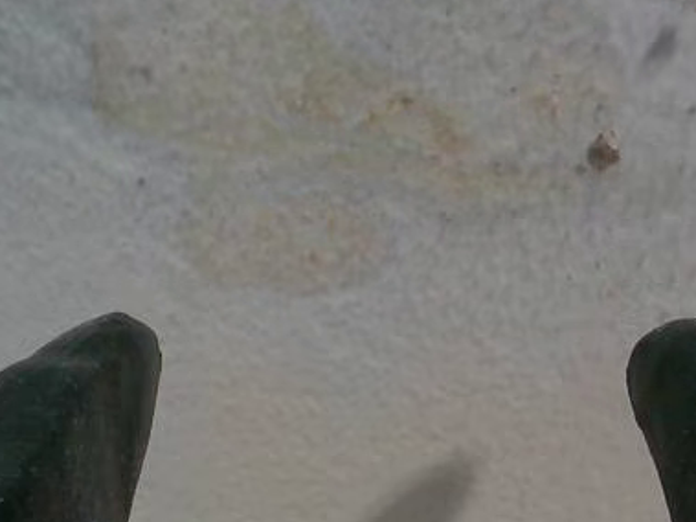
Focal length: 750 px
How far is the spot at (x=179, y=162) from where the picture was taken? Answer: Looks like 132 mm.
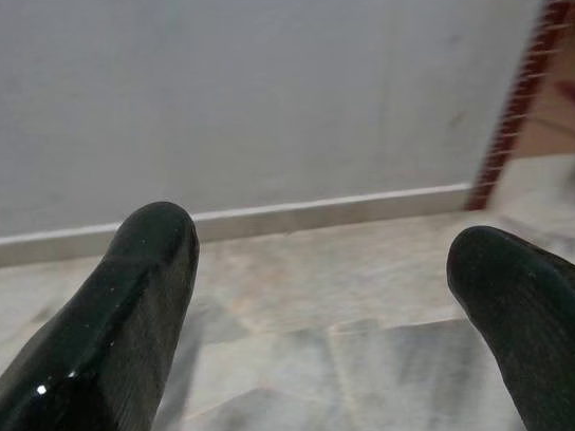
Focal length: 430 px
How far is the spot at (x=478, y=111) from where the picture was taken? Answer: Looks like 946 mm.
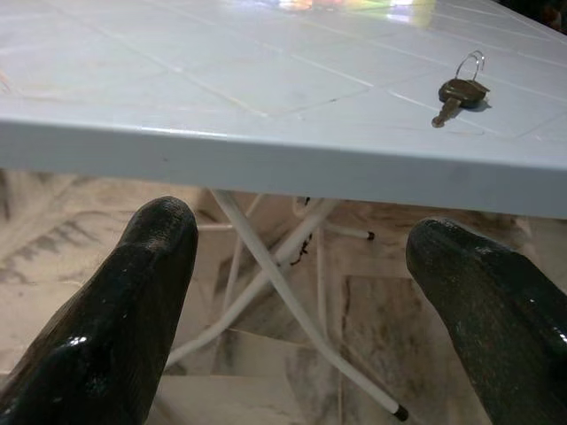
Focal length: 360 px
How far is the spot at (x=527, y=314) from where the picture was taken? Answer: Looks like 61 mm.
